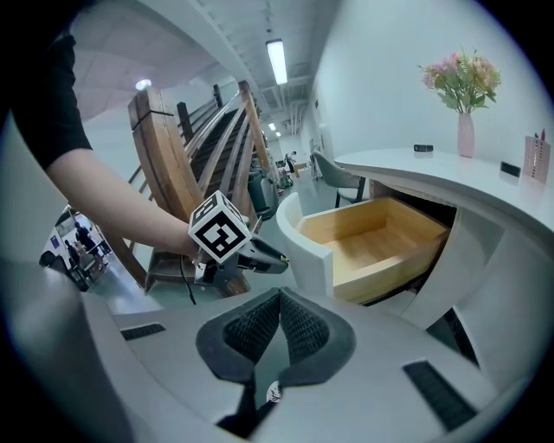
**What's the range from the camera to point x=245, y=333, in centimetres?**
Its depth is about 6.2 centimetres.

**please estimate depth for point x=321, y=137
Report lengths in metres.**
About 2.713 metres.

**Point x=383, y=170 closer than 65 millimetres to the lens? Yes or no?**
No.

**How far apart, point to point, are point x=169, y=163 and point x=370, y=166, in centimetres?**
About 67.5 centimetres, straight-line.

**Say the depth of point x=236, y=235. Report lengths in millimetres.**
That's 186 millimetres.

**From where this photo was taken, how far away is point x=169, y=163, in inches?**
Looks like 16.8 inches.

